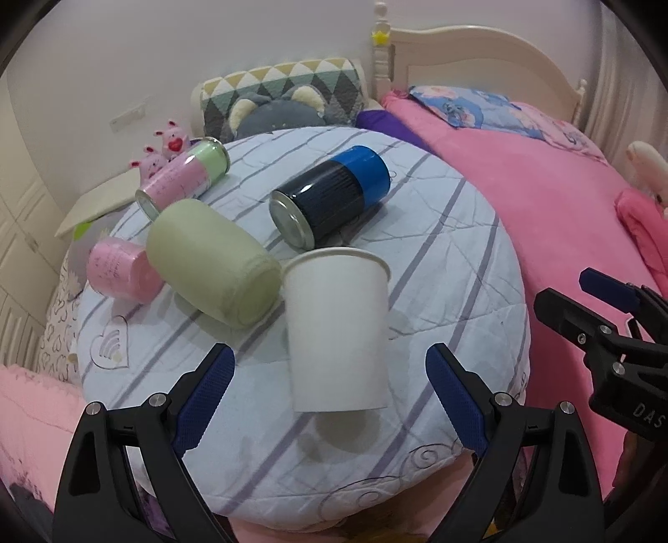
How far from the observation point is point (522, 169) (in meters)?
0.609

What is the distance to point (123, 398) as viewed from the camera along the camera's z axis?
0.495 feet

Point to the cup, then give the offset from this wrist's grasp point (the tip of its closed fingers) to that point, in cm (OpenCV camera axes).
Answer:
(337, 331), offset (0.5, -0.6, -0.1)

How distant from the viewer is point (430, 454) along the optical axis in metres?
0.127

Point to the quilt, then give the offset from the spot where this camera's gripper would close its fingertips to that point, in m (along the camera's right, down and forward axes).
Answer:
(459, 258), offset (0.123, -0.049, 0.089)

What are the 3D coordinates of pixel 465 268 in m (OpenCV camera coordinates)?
(0.125, -0.005, 0.212)

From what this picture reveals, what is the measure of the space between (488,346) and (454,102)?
108.1 cm

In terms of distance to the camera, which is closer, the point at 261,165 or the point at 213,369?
the point at 213,369

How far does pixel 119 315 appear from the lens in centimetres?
20.4

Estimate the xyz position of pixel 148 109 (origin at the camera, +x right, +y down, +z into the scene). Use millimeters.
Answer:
(-895, -821, 849)

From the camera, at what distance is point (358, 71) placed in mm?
832

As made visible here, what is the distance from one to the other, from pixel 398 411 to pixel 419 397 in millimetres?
17

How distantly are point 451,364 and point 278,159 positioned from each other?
0.364 m

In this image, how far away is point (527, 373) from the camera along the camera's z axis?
0.569 feet

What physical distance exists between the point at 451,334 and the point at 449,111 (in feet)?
3.235

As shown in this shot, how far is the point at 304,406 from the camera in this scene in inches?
4.70

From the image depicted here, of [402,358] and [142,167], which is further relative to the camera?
[142,167]

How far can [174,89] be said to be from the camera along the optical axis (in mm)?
818

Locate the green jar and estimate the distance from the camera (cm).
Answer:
[213, 258], 16.1 cm

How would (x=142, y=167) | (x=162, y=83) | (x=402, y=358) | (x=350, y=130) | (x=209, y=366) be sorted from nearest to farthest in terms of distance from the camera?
(x=209, y=366) < (x=402, y=358) < (x=350, y=130) < (x=142, y=167) < (x=162, y=83)
